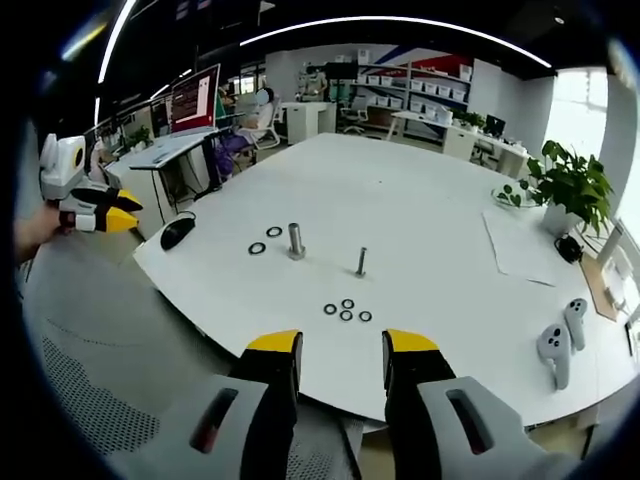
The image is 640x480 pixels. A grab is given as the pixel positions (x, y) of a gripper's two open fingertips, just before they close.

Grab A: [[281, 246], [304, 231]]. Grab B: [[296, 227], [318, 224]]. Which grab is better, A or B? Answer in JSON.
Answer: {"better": "A", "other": "misses"}

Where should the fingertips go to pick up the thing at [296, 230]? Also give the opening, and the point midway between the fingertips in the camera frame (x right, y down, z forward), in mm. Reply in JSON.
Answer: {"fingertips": [[283, 241], [307, 237]], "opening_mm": 43, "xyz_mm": [-68, -1, 366]}

